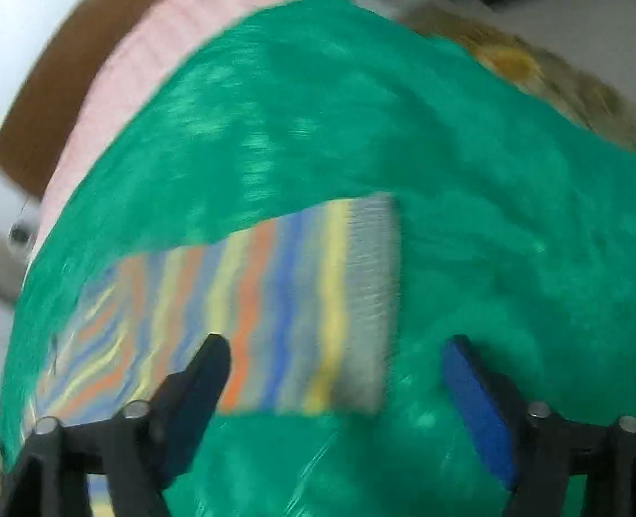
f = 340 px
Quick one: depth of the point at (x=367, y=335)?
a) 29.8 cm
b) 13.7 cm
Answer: b
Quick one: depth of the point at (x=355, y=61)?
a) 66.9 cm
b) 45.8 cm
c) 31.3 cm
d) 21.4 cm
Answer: c
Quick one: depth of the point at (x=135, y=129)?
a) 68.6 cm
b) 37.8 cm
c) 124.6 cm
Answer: a
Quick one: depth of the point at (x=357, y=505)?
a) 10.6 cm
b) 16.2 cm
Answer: a
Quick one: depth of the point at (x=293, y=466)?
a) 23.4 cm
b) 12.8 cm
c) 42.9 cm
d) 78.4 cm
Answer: b
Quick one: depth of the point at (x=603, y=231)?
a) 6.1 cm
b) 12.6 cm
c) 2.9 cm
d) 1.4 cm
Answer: b
